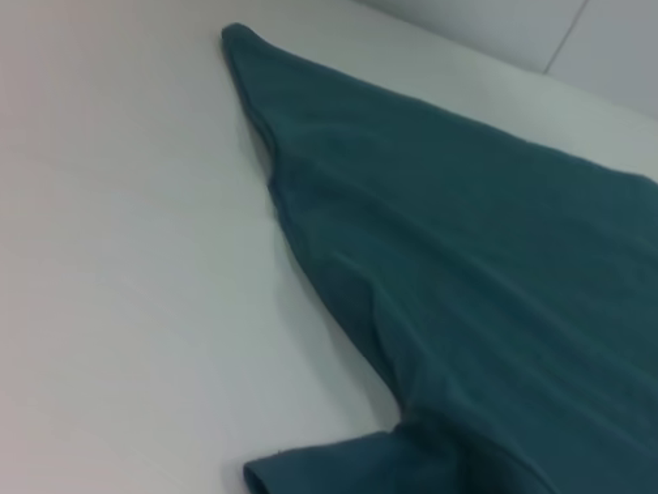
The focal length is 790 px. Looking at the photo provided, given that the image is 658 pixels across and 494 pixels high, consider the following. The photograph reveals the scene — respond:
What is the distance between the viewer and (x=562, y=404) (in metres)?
0.359

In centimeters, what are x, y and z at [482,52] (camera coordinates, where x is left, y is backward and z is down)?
(-19.2, -99.8, -24.3)

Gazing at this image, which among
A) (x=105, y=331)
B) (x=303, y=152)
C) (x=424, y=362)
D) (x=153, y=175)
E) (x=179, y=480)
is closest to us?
(x=179, y=480)

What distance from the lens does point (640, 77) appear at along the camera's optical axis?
1077mm

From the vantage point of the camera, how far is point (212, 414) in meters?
0.267

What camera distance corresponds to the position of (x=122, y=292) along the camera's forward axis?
303mm

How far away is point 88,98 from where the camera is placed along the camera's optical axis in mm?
428

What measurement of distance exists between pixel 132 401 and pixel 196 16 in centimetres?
43.8

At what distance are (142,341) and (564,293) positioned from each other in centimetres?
27.9

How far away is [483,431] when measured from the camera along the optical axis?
0.997 ft

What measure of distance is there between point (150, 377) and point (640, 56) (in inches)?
38.02

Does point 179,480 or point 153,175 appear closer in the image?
point 179,480

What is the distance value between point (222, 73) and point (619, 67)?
70.0 cm

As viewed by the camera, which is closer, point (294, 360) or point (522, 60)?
point (294, 360)

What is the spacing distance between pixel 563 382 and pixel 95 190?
234mm

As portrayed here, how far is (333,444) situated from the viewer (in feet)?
0.916

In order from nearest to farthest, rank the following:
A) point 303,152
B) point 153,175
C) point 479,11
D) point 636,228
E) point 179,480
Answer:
1. point 179,480
2. point 153,175
3. point 303,152
4. point 636,228
5. point 479,11

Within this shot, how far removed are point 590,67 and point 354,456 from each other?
898 millimetres

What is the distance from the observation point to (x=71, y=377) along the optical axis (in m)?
0.257

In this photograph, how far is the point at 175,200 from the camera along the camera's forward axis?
376mm

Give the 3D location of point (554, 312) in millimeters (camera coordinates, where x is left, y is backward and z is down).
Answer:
(-126, -442, 37)

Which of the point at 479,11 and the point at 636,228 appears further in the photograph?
the point at 479,11

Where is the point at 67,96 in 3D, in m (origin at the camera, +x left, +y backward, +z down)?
(0.135, -0.421, -0.078)
